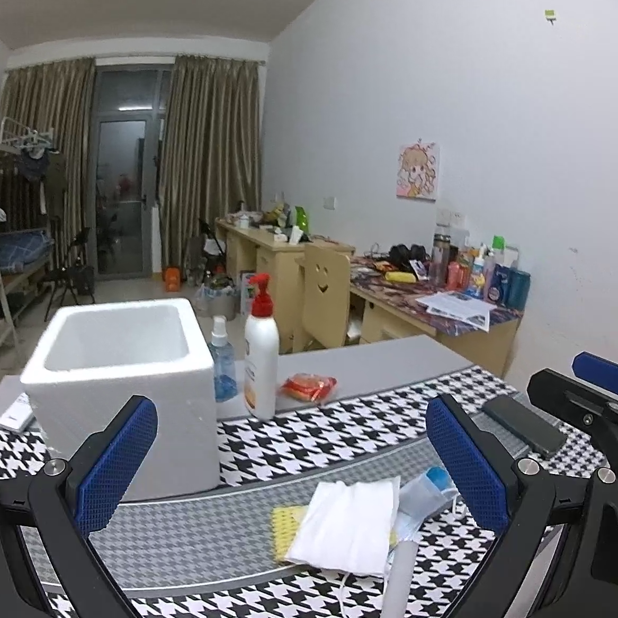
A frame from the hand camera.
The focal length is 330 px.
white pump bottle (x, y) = (260, 352)
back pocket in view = NO
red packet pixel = (309, 389)
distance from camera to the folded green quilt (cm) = Not in view
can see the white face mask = YES
